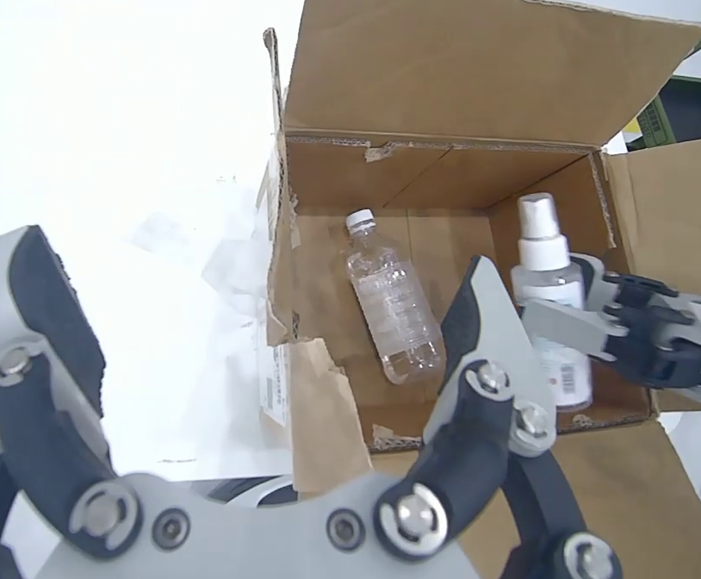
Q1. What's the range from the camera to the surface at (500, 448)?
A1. Depth: 8.3 centimeters.

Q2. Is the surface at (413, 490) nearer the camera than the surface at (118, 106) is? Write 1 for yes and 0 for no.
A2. 1

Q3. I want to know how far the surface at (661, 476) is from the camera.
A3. Maybe 34.6 centimeters.

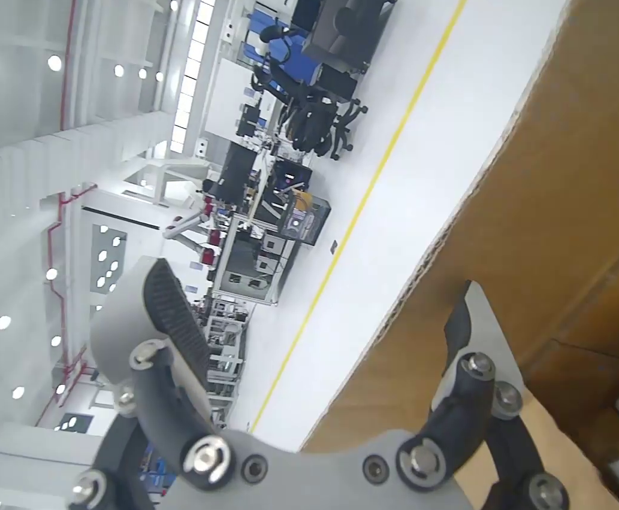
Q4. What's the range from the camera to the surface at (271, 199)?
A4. Depth: 317.7 centimeters.

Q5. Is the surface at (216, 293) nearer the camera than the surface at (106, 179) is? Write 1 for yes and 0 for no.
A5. 1

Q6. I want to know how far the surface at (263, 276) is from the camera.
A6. Maybe 367.1 centimeters.

